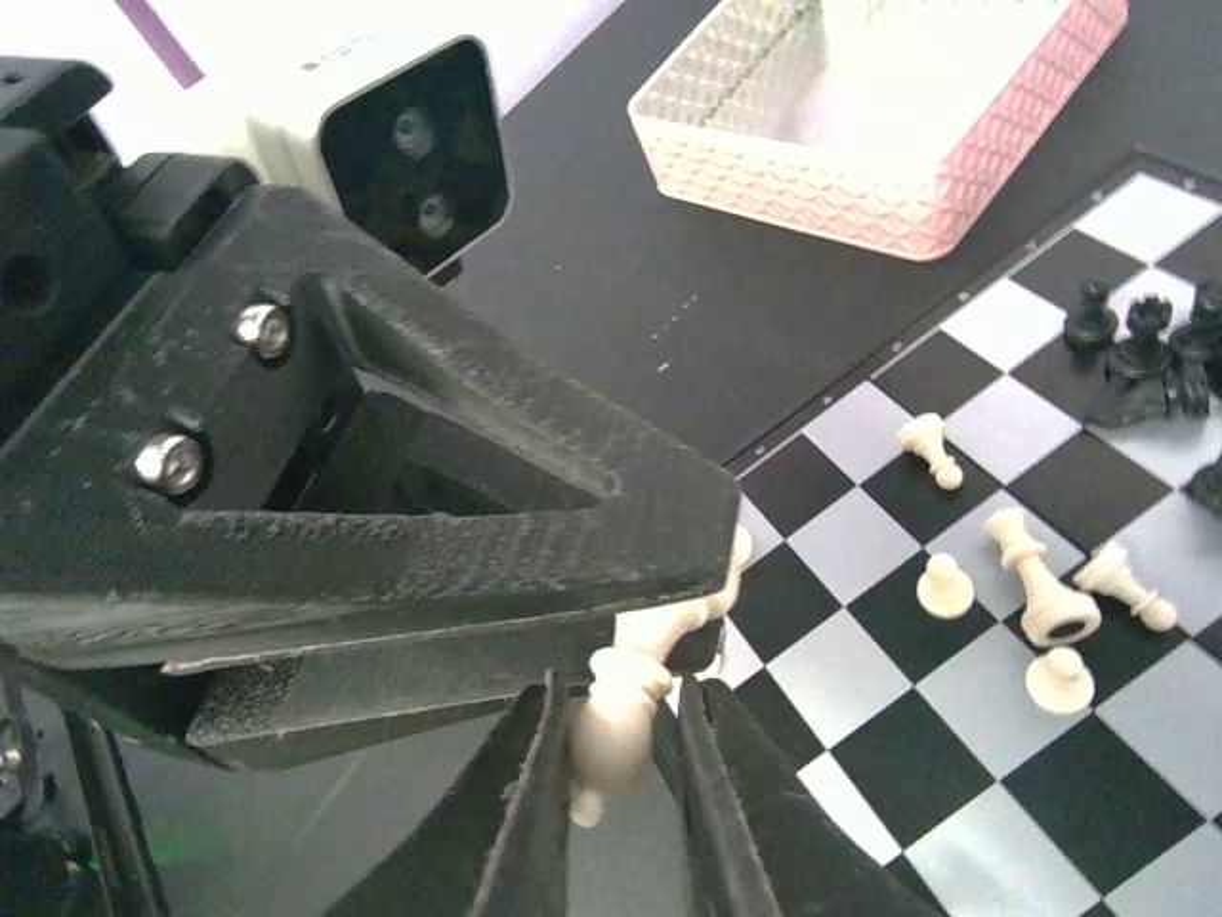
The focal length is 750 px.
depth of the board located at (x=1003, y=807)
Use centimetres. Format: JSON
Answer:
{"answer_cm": 19.3}
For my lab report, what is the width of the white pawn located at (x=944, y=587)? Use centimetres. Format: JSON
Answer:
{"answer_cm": 1.6}
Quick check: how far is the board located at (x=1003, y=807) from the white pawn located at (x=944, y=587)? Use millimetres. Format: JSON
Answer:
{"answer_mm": 59}
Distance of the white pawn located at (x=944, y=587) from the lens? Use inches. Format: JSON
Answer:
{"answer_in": 8.6}
